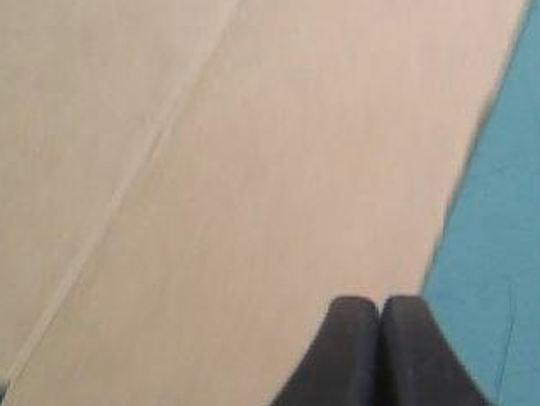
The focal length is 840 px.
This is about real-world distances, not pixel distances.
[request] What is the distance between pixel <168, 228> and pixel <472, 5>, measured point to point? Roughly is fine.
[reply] 130 mm
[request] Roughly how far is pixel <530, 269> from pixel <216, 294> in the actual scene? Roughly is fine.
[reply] 94 mm
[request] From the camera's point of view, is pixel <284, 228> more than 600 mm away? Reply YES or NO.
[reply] NO
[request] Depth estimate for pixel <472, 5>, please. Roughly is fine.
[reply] 288 mm
